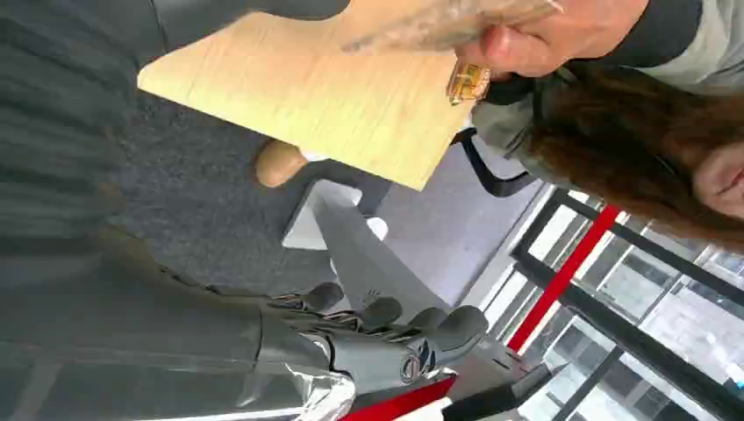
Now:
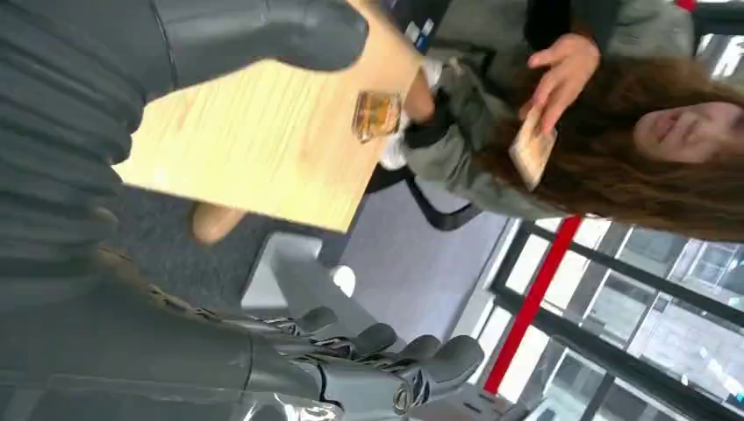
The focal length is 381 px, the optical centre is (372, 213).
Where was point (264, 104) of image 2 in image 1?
[380, 64]
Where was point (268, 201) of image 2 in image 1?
[365, 154]
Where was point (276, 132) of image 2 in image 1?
[384, 90]
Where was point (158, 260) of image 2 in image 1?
[212, 194]
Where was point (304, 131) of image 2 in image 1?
[406, 91]
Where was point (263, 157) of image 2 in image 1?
[369, 114]
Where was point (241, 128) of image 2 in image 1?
[358, 85]
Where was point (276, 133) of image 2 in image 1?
[384, 92]
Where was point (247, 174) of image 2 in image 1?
[354, 129]
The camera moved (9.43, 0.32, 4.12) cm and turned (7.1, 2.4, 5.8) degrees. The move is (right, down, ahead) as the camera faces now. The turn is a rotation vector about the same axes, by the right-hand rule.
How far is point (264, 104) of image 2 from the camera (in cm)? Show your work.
In image 1: (380, 64)
Lens distortion: small
Without the rotation = (380, 64) rotated by (-7.1, -2.4, -5.8) degrees = (352, 117)
Shift in x = 352 - 264 = 88 px
Pixels from centre = 352 - 372 = -20 px
Depth = (focal length * move right - pixels from centre * move ahead) / shift = (381 * 9.43 - (-20) * 4.12) / 88 = (3592.83 - (-82.4)) / 88 = 3675.23 / 88 = 41.8 cm
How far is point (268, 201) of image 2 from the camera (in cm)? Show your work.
In image 1: (365, 154)
Lens distortion: small
Without the rotation = (365, 154) rotated by (-7.1, -2.4, -5.8) degrees = (346, 203)
Shift in x = 346 - 268 = 78 px
Pixels from centre = 346 - 372 = -26 px
Depth = (focal length * move right - pixels from centre * move ahead) / shift = (381 * 9.43 - (-26) * 4.12) / 78 = (3592.83 - (-107.12)) / 78 = 3699.95 / 78 = 47.4 cm
